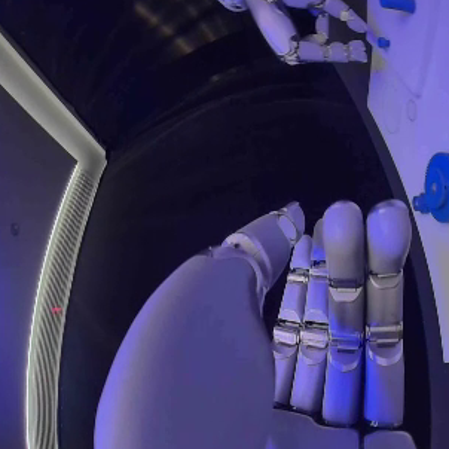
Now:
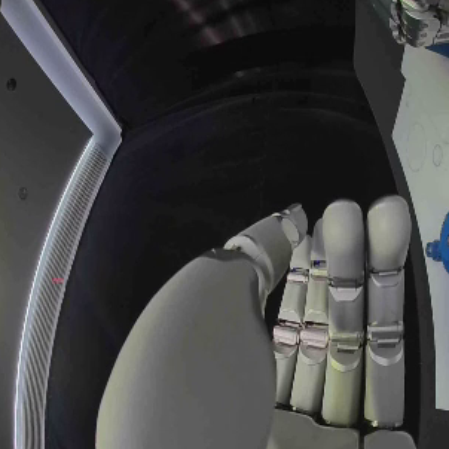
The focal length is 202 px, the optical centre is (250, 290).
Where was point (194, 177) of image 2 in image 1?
[180, 185]
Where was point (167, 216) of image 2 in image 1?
[158, 227]
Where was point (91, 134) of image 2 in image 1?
[75, 161]
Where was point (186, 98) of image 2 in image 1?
[166, 111]
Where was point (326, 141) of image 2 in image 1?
[306, 128]
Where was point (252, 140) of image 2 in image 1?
[233, 139]
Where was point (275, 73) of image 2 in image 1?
[250, 71]
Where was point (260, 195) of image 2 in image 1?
[247, 190]
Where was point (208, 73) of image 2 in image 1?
[185, 83]
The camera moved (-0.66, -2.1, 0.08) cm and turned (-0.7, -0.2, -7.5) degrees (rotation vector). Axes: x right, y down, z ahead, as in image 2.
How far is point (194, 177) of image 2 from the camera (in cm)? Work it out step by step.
Match in image 1: (180, 185)
Lens distortion: too large to triangulate
Depth ≈ 76.5 cm
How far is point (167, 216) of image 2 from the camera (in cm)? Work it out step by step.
Match in image 1: (158, 227)
Lens distortion: too large to triangulate
Depth ≈ 75.6 cm
